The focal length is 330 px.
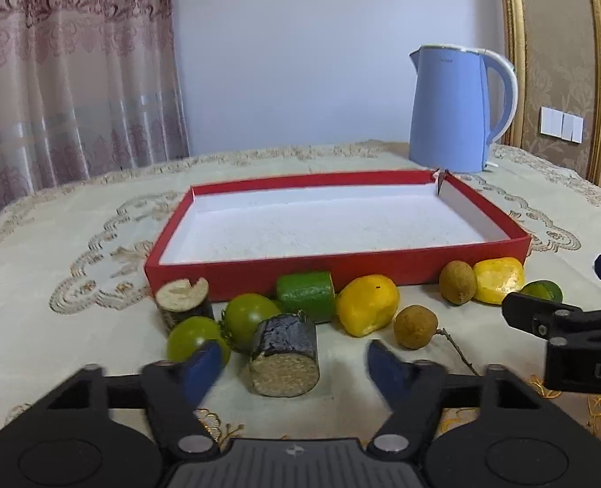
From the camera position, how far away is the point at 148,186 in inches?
19.98

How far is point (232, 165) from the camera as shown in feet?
1.878

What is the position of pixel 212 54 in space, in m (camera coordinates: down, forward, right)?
(-0.751, 1.130, -0.340)

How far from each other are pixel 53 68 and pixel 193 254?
91.5 centimetres

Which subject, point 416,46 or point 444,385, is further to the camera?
point 416,46

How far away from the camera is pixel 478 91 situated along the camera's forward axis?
474 millimetres

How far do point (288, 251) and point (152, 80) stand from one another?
1207 millimetres

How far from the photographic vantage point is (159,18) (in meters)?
1.045

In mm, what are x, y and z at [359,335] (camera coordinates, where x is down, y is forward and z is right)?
(56, 196, 36)

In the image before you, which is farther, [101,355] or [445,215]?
[445,215]

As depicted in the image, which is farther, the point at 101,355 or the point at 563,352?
the point at 101,355

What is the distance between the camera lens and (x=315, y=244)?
30.1 cm

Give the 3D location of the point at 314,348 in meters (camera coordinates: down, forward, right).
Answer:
(0.051, 0.157, 0.007)

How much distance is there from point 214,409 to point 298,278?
0.093 meters

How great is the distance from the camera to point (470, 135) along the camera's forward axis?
19.87 inches

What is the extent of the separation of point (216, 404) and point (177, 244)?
177 mm

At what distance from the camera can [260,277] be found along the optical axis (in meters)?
0.218

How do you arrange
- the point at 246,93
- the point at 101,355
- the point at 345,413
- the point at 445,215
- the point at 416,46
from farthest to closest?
1. the point at 246,93
2. the point at 416,46
3. the point at 445,215
4. the point at 101,355
5. the point at 345,413

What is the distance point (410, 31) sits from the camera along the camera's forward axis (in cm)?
92.2

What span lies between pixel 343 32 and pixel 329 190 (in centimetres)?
91.6

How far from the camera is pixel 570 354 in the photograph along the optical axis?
0.271ft

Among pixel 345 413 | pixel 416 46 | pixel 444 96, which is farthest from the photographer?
pixel 416 46
